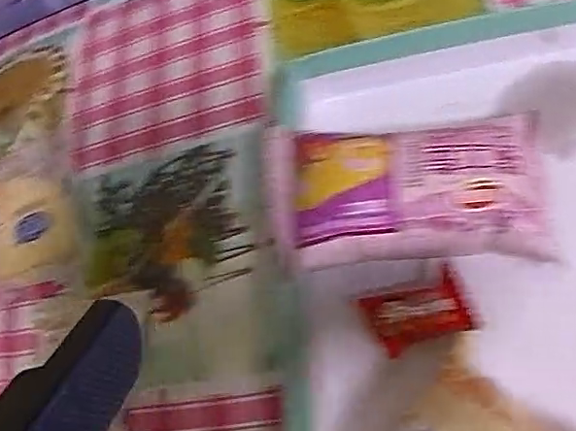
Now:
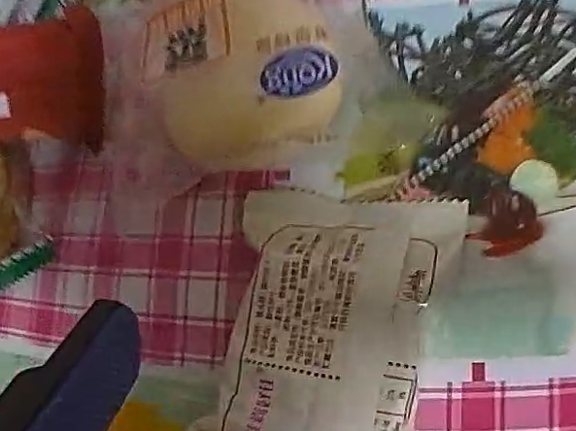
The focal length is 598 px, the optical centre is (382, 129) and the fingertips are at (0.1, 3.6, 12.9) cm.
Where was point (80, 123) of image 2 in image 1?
out of view
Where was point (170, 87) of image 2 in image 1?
out of view
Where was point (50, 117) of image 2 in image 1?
out of view
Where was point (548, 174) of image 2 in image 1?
[198, 265]
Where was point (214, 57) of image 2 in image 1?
out of view
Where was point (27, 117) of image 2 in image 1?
out of view
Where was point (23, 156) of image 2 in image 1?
out of view
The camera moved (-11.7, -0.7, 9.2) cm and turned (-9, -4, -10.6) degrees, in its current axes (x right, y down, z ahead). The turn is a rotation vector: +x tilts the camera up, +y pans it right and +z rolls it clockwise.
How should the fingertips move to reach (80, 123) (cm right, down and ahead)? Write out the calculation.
Match in image 1: out of view, so can't triangulate
Depth by eye ~ 18.7 cm
Right of the camera ~ -10.4 cm
Down from the camera ~ -0.2 cm
Offset = (right, down, depth) - fingertips = (-10.4, -0.2, 18.7) - (0.1, 3.6, 12.9) = (-10.5, -3.8, 5.8) cm
Is that point where the fingertips would close? no
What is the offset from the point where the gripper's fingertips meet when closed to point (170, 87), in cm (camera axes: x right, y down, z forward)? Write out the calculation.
Match in image 1: out of view, so can't triangulate
Depth by eye ~ 15.4 cm
Right of the camera ~ -5.7 cm
Down from the camera ~ -1.1 cm
Offset = (right, down, depth) - fingertips = (-5.7, -1.1, 15.4) - (0.1, 3.6, 12.9) = (-5.8, -4.7, 2.5) cm
Is that point where the fingertips would close? no
